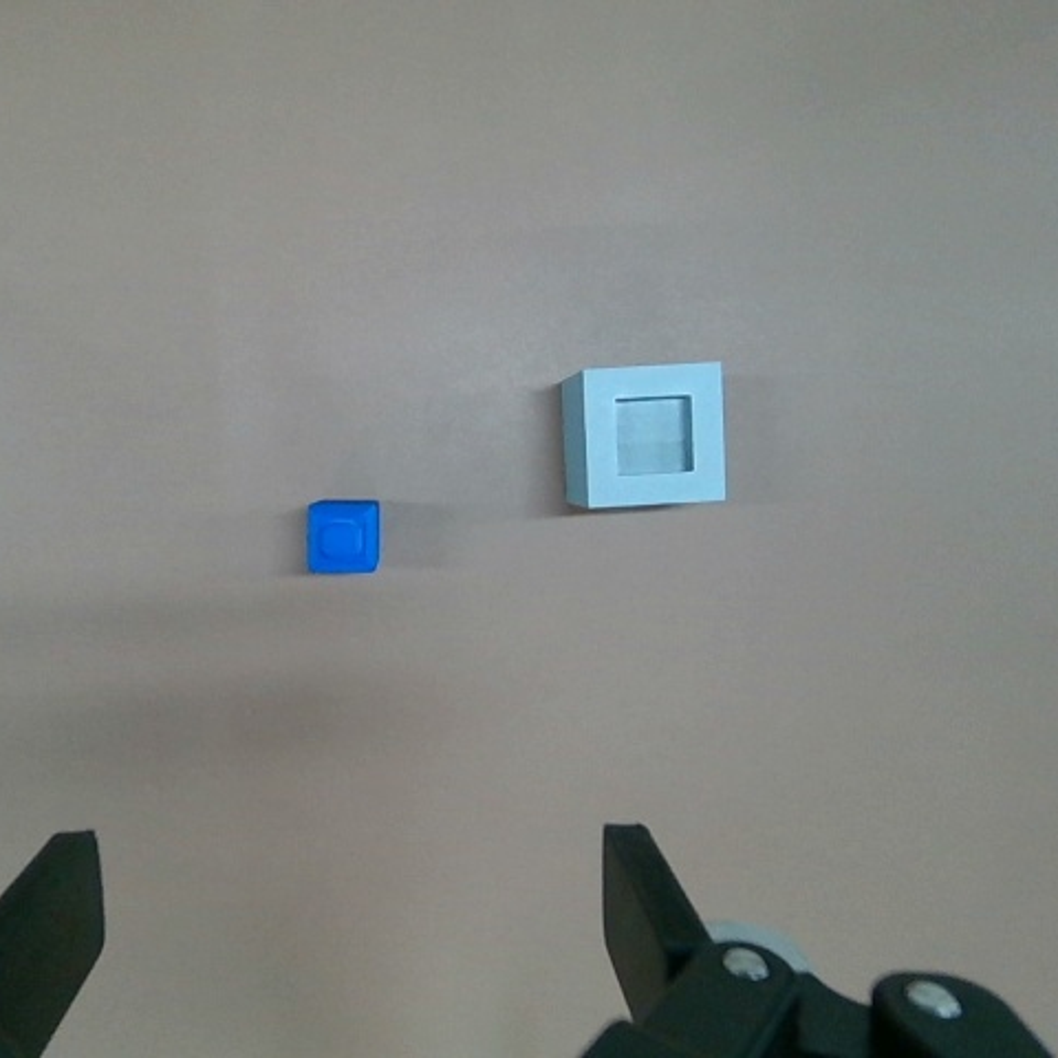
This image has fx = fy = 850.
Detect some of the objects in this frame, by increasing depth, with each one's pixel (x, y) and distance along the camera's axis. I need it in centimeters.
- blue cube: [342, 536], 55.2 cm
- light blue square block: [635, 435], 55.3 cm

